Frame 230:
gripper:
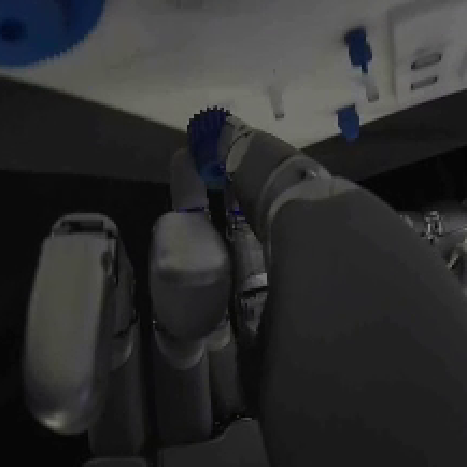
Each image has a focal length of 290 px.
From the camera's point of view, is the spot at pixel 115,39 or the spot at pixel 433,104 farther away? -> spot at pixel 433,104
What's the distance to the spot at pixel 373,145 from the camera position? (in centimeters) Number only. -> 38
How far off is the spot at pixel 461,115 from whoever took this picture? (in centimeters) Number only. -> 30
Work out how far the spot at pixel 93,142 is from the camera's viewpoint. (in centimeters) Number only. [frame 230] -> 21
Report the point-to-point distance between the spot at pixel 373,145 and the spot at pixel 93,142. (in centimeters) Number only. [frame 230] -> 36
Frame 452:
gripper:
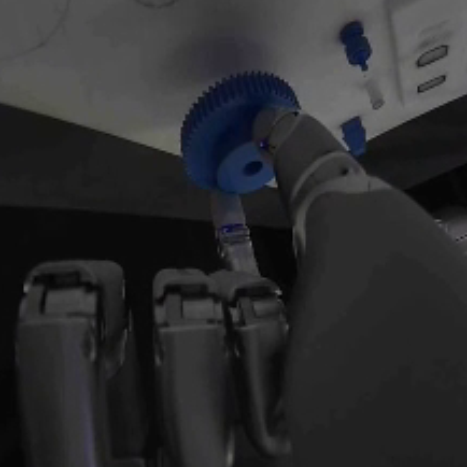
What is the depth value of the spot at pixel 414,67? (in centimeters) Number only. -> 16
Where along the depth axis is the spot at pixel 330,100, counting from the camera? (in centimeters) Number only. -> 19
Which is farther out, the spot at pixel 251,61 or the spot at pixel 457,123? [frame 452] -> spot at pixel 457,123
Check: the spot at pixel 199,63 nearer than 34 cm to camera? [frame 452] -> Yes
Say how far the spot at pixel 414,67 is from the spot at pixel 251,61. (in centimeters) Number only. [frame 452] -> 11
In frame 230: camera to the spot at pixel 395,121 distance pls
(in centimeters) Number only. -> 30
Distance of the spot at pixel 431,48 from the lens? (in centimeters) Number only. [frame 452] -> 14
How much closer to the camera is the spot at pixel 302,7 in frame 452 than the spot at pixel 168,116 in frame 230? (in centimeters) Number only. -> 8
